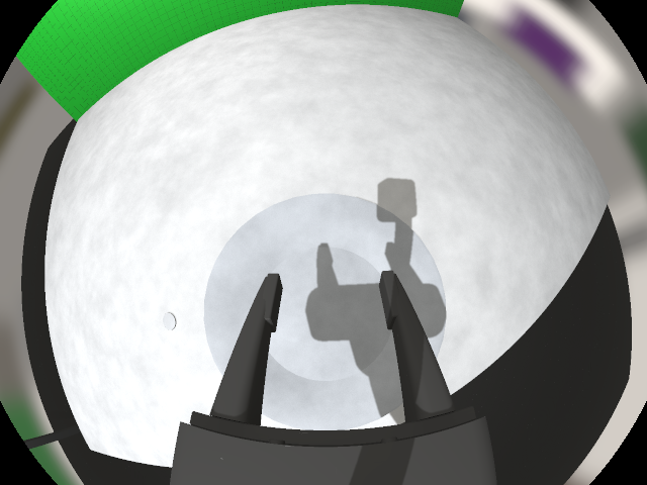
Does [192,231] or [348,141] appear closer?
[192,231]

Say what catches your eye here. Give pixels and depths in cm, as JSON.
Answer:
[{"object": "coin", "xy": [169, 321], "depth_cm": 20.1}, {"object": "plate", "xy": [325, 306], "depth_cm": 20.6}]

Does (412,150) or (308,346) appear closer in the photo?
(308,346)

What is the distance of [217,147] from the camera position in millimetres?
261

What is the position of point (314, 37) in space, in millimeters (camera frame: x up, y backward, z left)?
(450, -347, 19)

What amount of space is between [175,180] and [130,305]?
17.8 centimetres

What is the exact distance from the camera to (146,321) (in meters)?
0.20

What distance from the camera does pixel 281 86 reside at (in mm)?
293

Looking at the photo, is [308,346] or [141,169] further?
[141,169]

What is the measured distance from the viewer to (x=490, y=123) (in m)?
0.28

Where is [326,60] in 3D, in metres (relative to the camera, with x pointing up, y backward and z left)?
(0.335, -0.316, -0.005)

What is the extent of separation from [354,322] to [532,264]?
0.27 m

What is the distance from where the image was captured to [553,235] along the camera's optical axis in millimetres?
230

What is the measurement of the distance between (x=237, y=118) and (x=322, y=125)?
0.419 feet

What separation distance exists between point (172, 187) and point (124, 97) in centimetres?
44.3

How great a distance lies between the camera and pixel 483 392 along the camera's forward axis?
0.94 metres

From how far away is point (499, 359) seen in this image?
3.264ft

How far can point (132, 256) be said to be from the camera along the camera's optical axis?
22.2 cm
